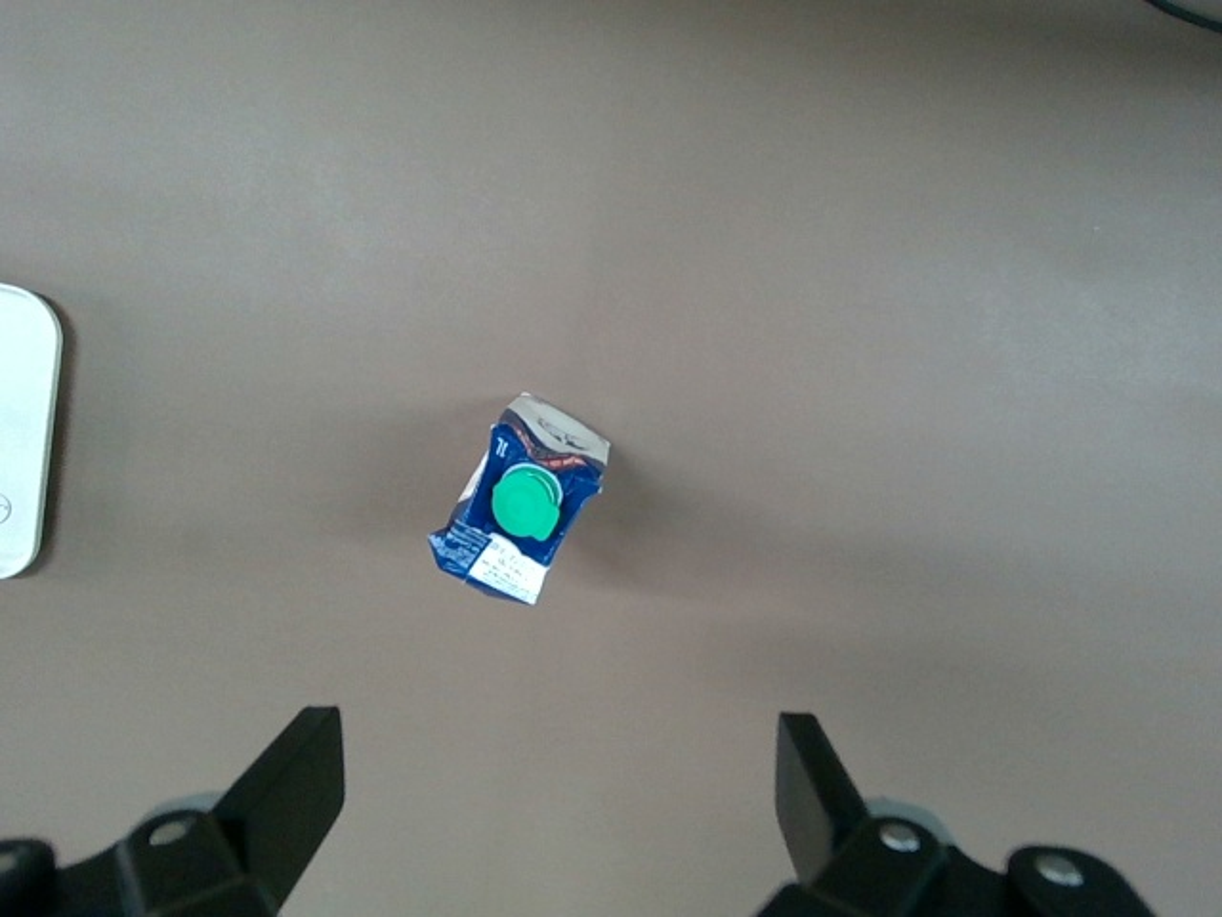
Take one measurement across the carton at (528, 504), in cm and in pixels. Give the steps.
Real size ≈ 5.5 cm
Opposite edges: (475, 474), (570, 529)
Apparent size = √((570 - 475)² + (529 - 474)²) = 110 px
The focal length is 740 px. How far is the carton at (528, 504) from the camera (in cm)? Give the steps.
Depth = focal length · real size / apparent size = 740 · 5.5 / 110 = 37.0 cm
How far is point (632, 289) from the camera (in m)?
0.528
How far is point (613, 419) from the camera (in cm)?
54.2
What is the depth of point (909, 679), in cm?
56.9
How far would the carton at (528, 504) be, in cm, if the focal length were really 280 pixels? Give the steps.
Depth = focal length · real size / apparent size = 280 · 5.5 / 110 = 14.0 cm
